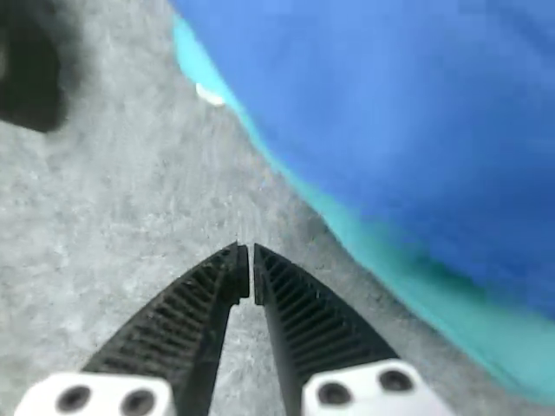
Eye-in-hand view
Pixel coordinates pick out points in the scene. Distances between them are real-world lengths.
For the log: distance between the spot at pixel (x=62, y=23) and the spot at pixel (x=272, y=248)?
Around 11.5 cm.
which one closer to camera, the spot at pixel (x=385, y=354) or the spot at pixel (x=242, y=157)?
The spot at pixel (x=385, y=354).
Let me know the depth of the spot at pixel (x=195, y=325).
Around 9.4 cm.
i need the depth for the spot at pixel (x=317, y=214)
Around 14.8 cm.
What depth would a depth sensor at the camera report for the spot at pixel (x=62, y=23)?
Around 14.7 cm.
